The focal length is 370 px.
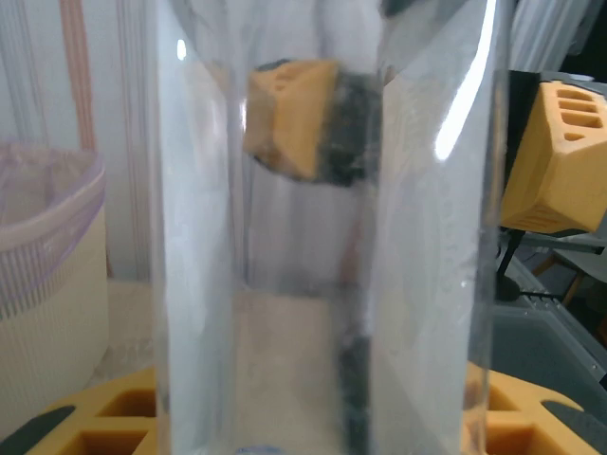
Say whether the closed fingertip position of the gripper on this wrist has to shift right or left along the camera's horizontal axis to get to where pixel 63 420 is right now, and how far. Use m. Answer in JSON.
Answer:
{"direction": "left", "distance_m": 0.040}

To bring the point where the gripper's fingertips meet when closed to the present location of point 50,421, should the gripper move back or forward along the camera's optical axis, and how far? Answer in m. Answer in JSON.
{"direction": "back", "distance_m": 0.033}

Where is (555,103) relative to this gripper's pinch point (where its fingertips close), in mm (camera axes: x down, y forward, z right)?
(-75, 30, 86)

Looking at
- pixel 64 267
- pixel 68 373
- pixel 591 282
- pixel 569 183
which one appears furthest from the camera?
pixel 591 282

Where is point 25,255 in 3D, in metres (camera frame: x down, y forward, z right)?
(0.028, 0.342, -0.257)

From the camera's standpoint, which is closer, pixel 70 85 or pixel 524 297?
pixel 70 85

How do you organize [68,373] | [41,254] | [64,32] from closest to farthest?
1. [41,254]
2. [68,373]
3. [64,32]

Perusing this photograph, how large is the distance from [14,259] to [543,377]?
81.6 cm

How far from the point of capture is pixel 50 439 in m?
0.06

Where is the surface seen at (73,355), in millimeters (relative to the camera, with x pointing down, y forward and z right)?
(167, 466, -288)

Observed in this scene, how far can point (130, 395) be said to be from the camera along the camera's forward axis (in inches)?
2.63

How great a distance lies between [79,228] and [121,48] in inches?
14.38

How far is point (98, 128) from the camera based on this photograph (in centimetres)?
66.8

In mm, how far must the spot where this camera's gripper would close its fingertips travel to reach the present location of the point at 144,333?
614

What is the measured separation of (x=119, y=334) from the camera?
617 millimetres

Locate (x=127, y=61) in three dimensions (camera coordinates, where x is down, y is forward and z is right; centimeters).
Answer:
(-27.7, 61.8, -29.0)

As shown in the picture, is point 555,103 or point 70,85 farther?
point 70,85

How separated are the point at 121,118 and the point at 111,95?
41 millimetres

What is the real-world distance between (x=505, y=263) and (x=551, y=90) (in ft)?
2.96

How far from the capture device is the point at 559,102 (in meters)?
0.13

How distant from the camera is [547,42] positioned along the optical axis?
615mm

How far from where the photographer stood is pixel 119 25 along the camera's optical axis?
59.3cm

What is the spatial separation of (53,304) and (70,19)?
0.47 metres

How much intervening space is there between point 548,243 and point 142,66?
3.852ft

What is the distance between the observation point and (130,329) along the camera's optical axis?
2.071 ft

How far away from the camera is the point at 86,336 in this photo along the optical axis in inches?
19.14

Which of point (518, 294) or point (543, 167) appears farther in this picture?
point (518, 294)
